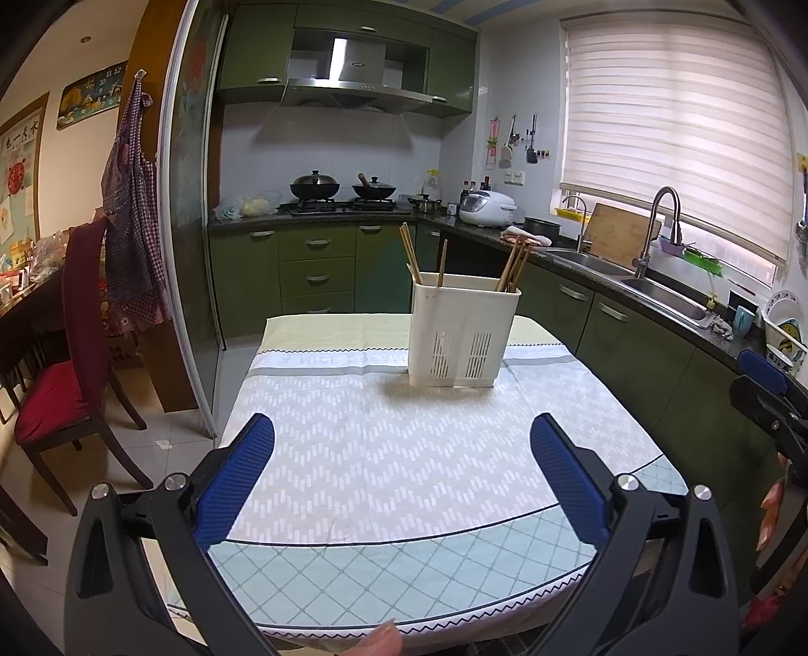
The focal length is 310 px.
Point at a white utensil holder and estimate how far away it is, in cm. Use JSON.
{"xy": [461, 322], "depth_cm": 40.8}
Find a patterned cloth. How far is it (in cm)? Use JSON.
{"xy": [136, 274], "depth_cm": 83.8}
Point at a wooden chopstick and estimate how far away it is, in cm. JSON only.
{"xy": [439, 283], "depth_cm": 39.8}
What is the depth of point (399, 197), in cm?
234.2
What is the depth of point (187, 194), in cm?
104.5
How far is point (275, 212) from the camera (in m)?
1.739
